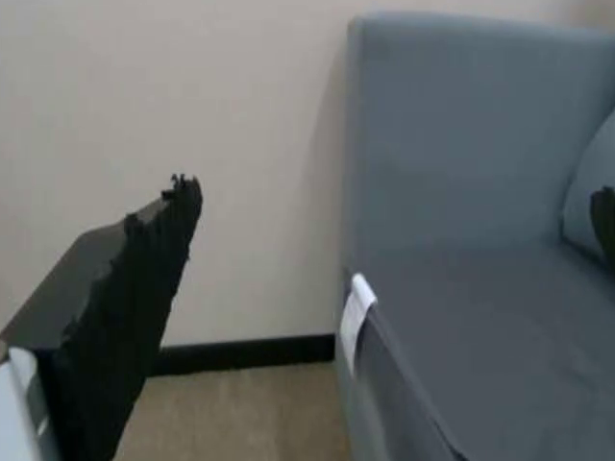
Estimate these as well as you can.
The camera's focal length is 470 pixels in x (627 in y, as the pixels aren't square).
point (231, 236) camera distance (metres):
0.967
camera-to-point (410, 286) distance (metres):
0.644
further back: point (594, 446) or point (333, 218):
point (333, 218)
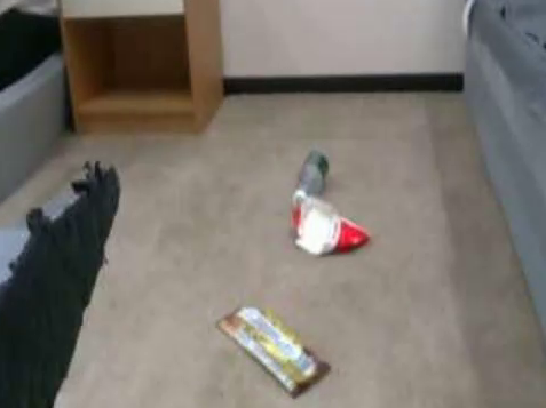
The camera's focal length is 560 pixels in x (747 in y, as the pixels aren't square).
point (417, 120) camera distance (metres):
1.660
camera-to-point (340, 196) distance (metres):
1.314
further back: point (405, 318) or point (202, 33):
point (202, 33)
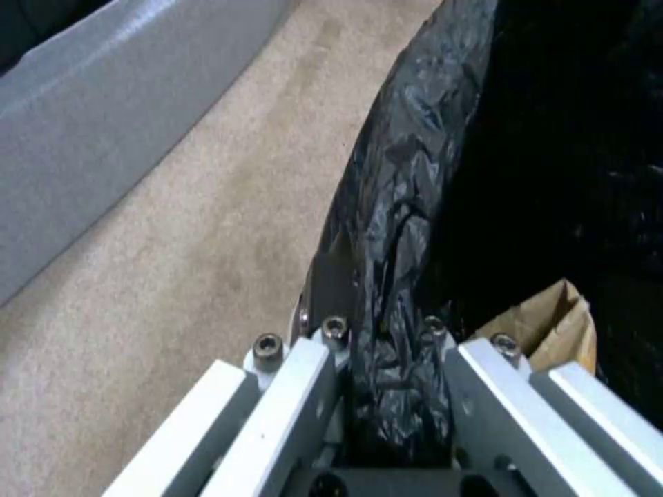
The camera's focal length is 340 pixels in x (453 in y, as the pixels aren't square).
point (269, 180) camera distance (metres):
0.560
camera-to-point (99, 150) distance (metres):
0.453
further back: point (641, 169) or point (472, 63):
point (641, 169)
